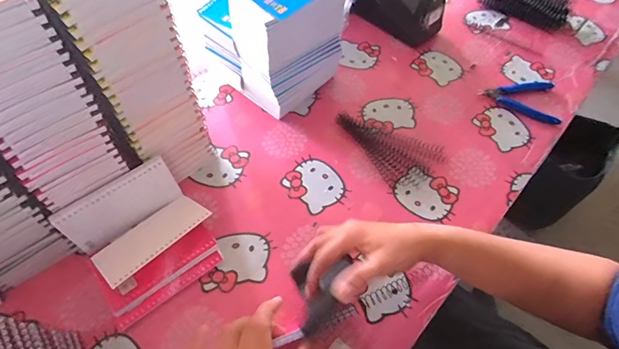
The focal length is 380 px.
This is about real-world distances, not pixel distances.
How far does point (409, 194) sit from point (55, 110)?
16.39 inches

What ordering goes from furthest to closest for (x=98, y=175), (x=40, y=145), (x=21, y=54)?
(x=98, y=175) → (x=40, y=145) → (x=21, y=54)

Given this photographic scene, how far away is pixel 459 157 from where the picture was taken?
545 millimetres

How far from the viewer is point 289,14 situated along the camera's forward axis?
449mm

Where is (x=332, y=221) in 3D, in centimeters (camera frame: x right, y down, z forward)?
(2.9, 6.1, 48.8)

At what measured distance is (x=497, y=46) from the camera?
0.678 meters

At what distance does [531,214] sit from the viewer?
54.34 inches

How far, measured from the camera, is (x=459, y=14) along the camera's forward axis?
72.4 centimetres

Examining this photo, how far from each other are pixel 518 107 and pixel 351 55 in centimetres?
28.3

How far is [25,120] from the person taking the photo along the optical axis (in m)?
0.337

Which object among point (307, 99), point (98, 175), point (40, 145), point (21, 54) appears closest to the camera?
point (21, 54)

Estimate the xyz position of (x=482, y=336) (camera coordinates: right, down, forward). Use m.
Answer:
(0.213, 0.200, 0.465)

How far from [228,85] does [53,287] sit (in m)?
0.371

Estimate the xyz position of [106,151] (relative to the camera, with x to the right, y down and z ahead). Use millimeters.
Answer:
(-219, -24, 406)

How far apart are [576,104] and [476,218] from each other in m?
0.277

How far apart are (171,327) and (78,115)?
245 millimetres

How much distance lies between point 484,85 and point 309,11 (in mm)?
332

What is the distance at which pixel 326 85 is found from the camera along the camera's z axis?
623mm

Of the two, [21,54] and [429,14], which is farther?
[429,14]

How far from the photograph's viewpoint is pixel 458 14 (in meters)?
0.721

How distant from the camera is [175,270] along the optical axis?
1.457ft

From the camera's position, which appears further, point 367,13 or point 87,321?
point 367,13

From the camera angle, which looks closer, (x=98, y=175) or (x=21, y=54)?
(x=21, y=54)
